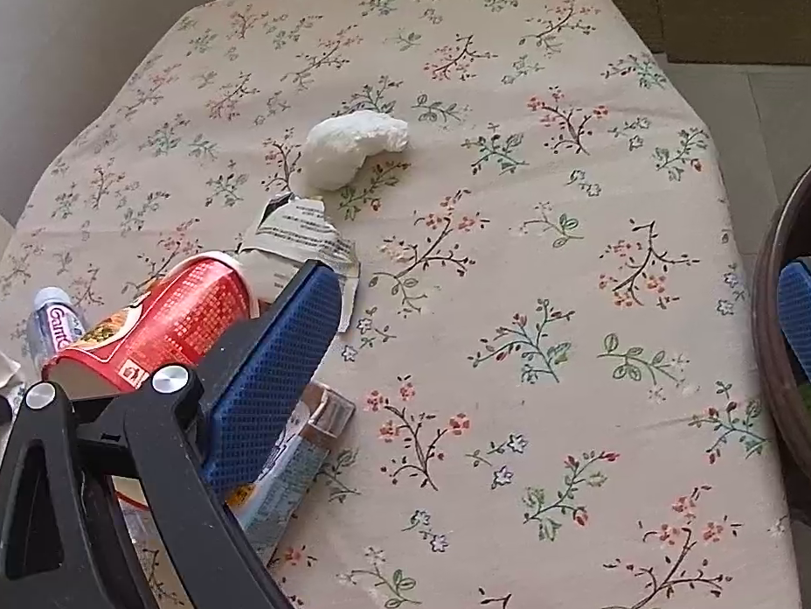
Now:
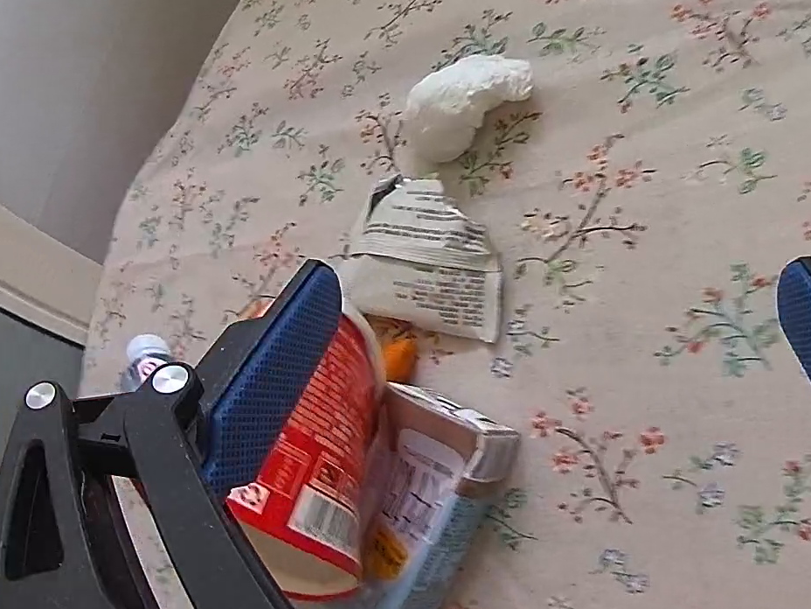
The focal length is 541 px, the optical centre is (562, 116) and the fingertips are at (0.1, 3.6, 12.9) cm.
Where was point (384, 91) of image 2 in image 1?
[290, 126]
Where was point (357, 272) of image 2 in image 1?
[246, 262]
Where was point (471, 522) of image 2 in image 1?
[308, 468]
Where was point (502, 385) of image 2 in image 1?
[347, 367]
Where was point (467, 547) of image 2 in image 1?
[302, 491]
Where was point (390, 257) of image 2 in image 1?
[274, 254]
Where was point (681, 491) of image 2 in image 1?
[479, 469]
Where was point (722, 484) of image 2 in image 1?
[512, 467]
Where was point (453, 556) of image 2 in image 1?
[290, 493]
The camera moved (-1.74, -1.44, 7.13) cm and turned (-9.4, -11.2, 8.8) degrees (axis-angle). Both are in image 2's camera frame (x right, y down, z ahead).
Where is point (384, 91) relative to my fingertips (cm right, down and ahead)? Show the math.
In image 1: (290, 126)
Lens distortion: too large to triangulate
Estimated depth ≈ 33.3 cm
Right of the camera ≈ -11.4 cm
Down from the camera ≈ -1.6 cm
Offset = (right, down, depth) - fingertips = (-11.4, -1.6, 33.3) - (0.1, 3.6, 12.9) = (-11.5, -5.2, 20.4) cm
Between the fingers? no
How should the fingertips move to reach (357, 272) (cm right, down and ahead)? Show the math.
In image 1: (246, 262)
Lens distortion: too large to triangulate
Estimated depth ≈ 24.5 cm
Right of the camera ≈ -10.1 cm
Down from the camera ≈ 7.7 cm
Offset = (right, down, depth) - fingertips = (-10.1, 7.7, 24.5) - (0.1, 3.6, 12.9) = (-10.2, 4.1, 11.6) cm
Between the fingers? no
